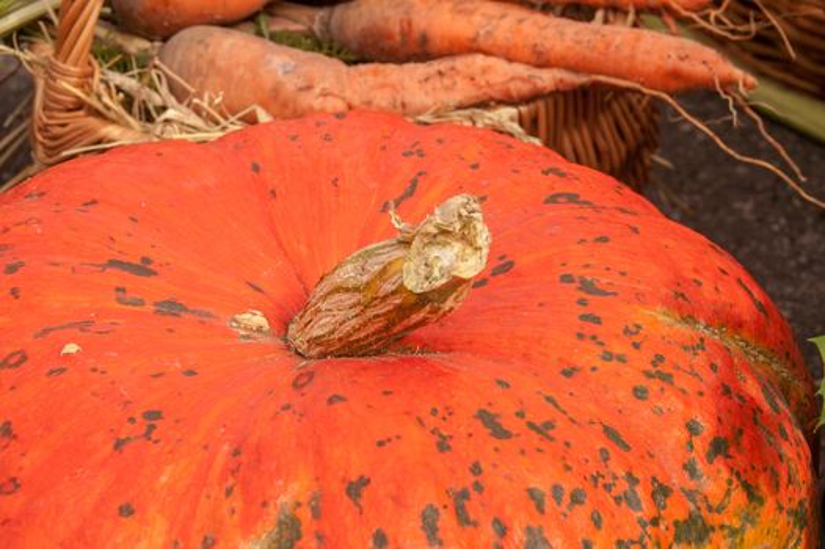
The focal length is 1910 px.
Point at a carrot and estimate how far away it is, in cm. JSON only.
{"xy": [339, 80], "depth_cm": 92.4}
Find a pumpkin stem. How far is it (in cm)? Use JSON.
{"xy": [394, 284], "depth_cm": 64.9}
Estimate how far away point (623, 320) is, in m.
0.698
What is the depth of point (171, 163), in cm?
77.1
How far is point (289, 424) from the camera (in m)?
0.644
